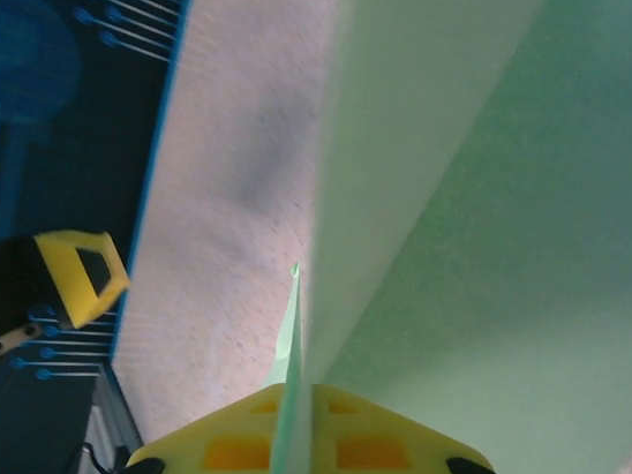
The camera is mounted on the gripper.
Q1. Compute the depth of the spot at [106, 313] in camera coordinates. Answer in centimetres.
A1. 74.2 centimetres.

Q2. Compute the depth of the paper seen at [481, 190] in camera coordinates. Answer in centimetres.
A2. 20.9 centimetres.

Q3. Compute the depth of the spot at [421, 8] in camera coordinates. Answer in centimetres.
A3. 26.2 centimetres.

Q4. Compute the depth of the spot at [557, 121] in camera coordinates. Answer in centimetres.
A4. 18.4 centimetres.

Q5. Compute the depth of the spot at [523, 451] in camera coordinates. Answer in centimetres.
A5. 17.4 centimetres.

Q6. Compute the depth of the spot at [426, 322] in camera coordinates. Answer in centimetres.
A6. 22.3 centimetres.

